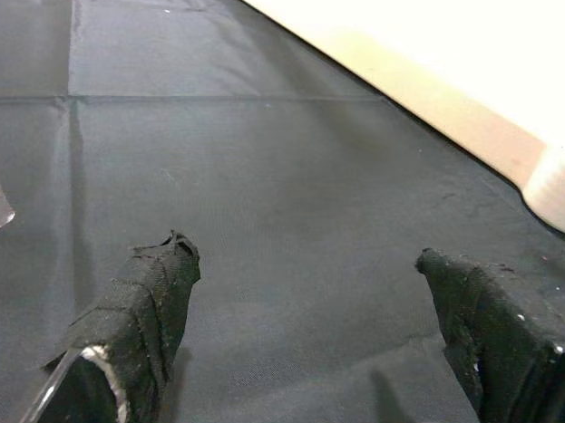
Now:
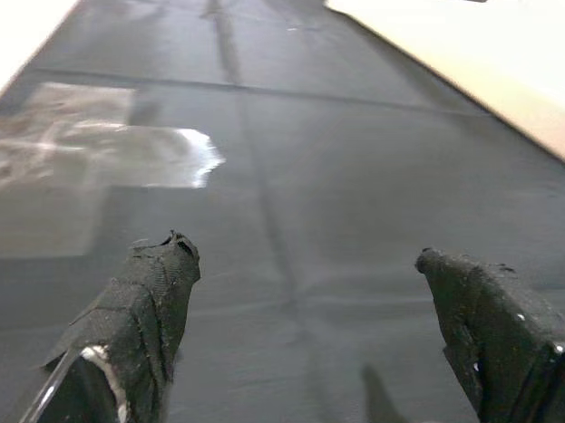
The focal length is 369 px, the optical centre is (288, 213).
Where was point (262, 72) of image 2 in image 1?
[110, 74]
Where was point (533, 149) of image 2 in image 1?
[438, 144]
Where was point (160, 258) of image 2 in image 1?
on the gripper
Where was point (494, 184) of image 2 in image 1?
[390, 197]
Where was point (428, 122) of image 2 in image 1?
[320, 122]
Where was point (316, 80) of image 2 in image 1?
[185, 78]
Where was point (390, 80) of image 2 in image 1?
[281, 70]
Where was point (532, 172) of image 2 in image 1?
[435, 175]
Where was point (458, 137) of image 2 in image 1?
[353, 138]
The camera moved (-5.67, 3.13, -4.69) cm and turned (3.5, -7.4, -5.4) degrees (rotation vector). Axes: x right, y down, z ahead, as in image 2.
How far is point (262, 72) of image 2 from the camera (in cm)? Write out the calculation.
Same point in image 1: (110, 74)
Lens distortion: small
Without the rotation = (110, 74) rotated by (-3.5, 7.4, 5.4) degrees = (180, 92)
Disparity in x = 180 − 262 = -82 px
Pixels from centre = 180 − 288 = -108 px
Depth = (focal length × move right − pixels from centre × move ahead) ÷ disparity = (369 × (-5.67) − (-108) × (-4.69)) ÷ (-82) = (-2092.23 − 506.52) ÷ (-82) = -2598.75 ÷ (-82) = 31.7 cm
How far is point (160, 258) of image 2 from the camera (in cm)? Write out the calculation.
Same point in image 1: it moves with the camera, so can't triangulate
Estimated depth ≈ 8.0 cm
